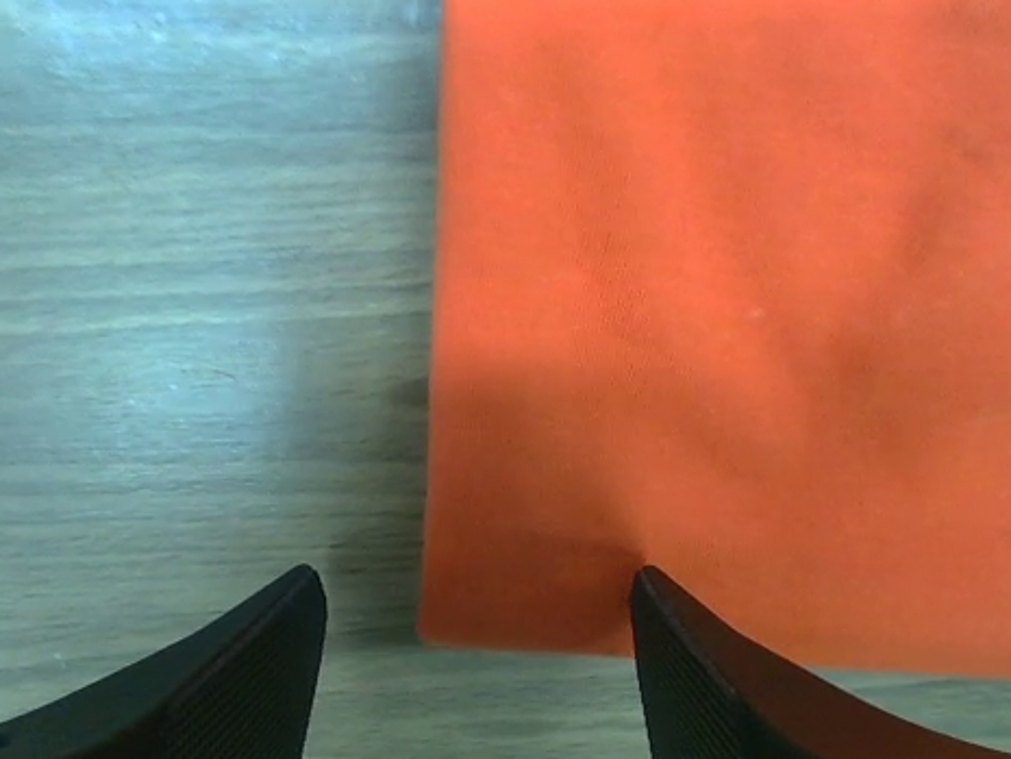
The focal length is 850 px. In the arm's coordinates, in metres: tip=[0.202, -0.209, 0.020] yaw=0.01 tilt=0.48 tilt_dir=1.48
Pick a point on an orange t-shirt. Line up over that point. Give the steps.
Orange t-shirt: pixel (818, 281)
Where the gripper would land: (471, 572)
Error right in the picture ≈ 0.057 m
Error up in the picture ≈ 0.051 m
Picture right, in the arm's axes = (cos(yaw), sin(yaw)) = (cos(0.01), sin(0.01)) = (1.000, 0.010)
Picture up, in the arm's axes = (-sin(yaw), cos(yaw)) = (-0.010, 1.000)
Move = error right × picture right + error up × picture up = 0.057 × (1.000, 0.010) + 0.051 × (-0.010, 1.000) = (0.056, 0.052) m
New position = tip + move = (0.202, -0.209) + (0.056, 0.052) = (0.258, -0.157) m
Length of the move = √(0.056² + 0.052²) = 0.076 m
Lined up before moving (within 0.02 m)? 0.076 ≥ 0.02, so no
